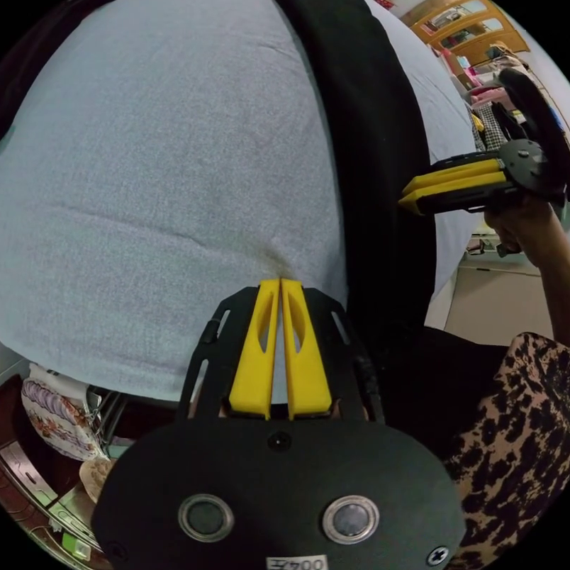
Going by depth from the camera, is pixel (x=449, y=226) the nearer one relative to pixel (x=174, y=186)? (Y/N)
N

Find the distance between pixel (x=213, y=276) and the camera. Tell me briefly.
About 179 millimeters.

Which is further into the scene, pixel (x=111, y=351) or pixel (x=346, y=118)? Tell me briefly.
Looks like pixel (x=346, y=118).

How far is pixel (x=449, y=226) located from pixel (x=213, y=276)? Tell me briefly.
Close to 408 millimeters.

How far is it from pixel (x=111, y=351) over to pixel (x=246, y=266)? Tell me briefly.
Straight line: 168 millimeters.

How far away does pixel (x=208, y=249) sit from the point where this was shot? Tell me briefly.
Close to 175 millimeters.

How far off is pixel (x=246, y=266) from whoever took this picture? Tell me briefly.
188 millimeters or so.

